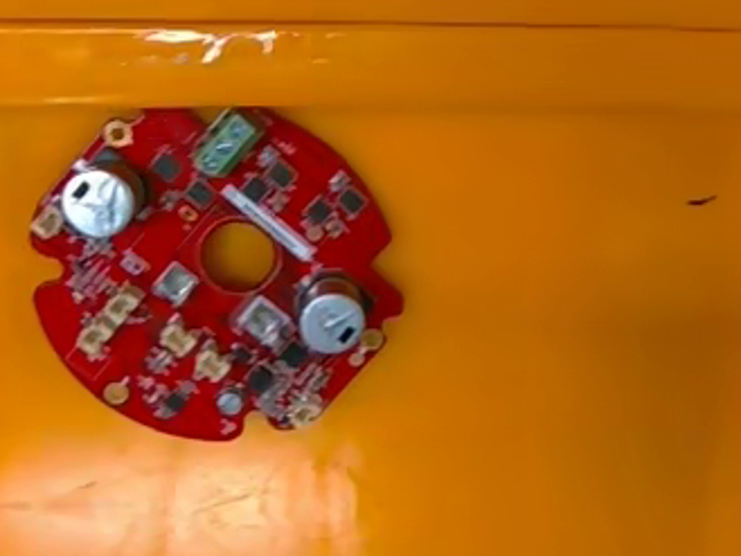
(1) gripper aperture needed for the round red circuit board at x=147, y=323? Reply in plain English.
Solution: The true width of the round red circuit board at x=147, y=323 is 0.092 m.
